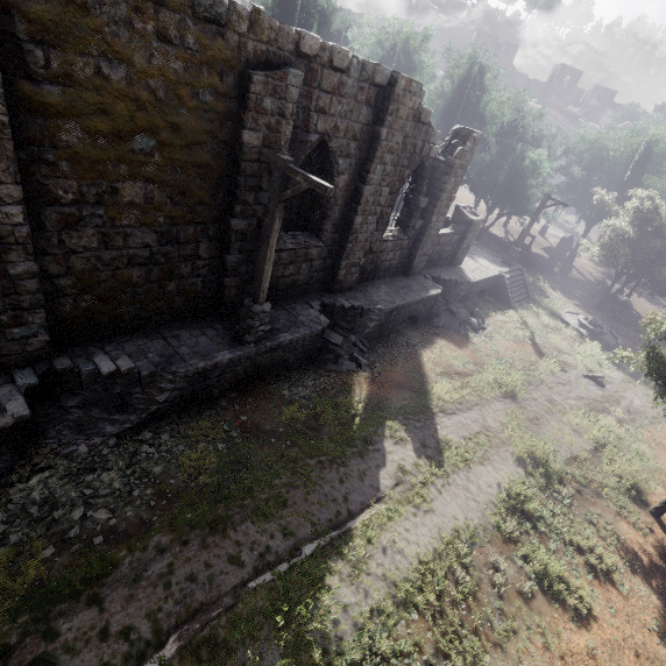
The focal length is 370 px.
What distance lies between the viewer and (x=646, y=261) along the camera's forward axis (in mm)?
25077

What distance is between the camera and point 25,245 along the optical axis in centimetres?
673

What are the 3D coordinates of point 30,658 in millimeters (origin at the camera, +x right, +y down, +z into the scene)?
(-4120, 4460, 5101)

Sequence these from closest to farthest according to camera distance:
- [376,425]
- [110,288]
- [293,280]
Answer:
[110,288] < [376,425] < [293,280]

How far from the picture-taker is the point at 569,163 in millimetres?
38395

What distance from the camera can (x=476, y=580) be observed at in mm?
7873

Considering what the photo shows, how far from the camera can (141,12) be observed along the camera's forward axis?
6394 mm

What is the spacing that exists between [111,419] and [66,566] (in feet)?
10.1

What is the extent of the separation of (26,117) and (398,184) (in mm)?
10741

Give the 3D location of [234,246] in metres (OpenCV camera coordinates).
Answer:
(-2.53, -2.22, 9.87)

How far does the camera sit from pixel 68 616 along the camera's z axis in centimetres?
556

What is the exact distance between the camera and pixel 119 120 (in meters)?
6.97

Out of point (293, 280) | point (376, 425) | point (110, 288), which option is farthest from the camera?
point (293, 280)

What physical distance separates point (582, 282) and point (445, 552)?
35.0 m

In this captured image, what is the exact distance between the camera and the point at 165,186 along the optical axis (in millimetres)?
8155

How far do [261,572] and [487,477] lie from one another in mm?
6832

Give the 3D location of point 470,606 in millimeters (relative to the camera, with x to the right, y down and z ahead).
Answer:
(2849, 5632, 7340)

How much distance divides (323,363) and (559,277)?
97.6ft

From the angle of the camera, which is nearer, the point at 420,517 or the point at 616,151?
the point at 420,517

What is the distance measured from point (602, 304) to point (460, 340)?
19.1 m

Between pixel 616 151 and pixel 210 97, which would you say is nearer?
pixel 210 97

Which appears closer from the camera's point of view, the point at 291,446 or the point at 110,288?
the point at 110,288

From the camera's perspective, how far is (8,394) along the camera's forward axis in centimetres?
720
